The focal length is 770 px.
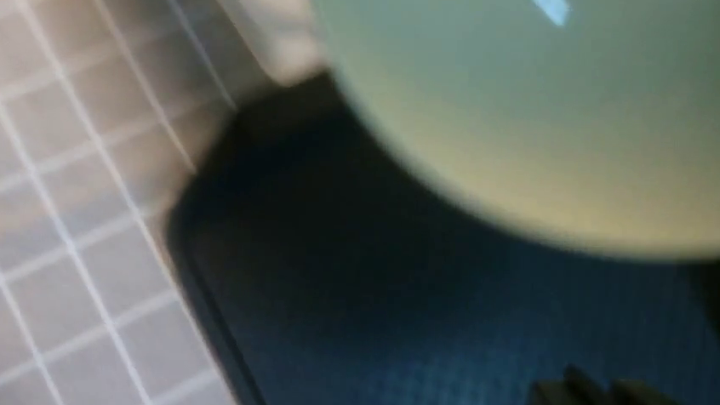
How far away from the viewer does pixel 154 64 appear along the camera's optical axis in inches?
17.84

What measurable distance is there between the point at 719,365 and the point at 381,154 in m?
0.229

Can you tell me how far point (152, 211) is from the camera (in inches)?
16.86

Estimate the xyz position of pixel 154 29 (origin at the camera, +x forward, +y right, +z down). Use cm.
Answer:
(45.9, -12.3, -10.3)

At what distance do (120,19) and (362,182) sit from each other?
0.571ft

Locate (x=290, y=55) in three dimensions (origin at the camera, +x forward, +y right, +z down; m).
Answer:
(0.417, -0.037, -0.079)

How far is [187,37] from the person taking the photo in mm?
461

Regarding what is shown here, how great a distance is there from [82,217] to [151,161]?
0.050 metres

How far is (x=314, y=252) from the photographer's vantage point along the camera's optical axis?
17.10 inches

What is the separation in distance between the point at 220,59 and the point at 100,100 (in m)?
0.074

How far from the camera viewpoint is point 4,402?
1.270 ft

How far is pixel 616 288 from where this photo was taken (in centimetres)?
45.9

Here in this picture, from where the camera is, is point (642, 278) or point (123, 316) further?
point (642, 278)

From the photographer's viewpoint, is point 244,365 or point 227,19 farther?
point 227,19

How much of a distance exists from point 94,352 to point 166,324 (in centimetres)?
4.0

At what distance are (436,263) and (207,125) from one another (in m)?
0.155

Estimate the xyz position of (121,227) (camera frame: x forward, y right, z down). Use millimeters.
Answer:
(423, -133, 14)

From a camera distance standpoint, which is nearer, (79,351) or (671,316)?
(79,351)

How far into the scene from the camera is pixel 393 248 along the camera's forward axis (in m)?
0.443

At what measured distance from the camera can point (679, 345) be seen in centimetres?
45.6

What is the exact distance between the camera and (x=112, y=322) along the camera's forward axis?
40.8 centimetres
